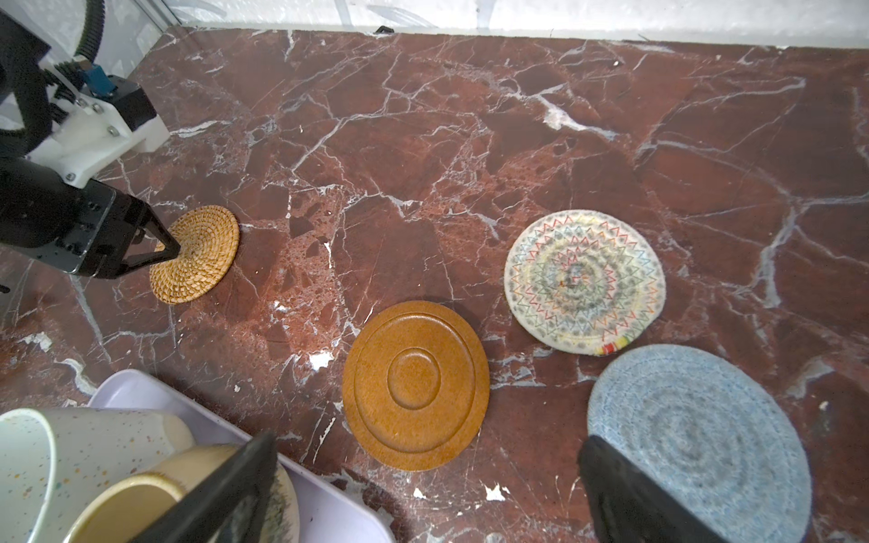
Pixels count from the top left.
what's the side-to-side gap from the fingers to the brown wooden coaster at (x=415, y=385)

0.008 meters left.

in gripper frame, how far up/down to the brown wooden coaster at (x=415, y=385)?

0.081 meters down.

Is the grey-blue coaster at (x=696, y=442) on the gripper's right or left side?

Right.

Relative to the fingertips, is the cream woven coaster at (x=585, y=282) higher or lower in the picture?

Higher.

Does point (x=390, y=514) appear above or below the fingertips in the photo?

Below.

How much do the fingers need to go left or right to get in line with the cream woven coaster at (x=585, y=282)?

0.117 meters right.

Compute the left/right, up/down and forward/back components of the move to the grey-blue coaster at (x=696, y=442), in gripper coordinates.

0.158 meters right, then 0.074 meters down, then 0.057 meters forward.

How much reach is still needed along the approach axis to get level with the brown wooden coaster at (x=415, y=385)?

Around 0.104 meters.

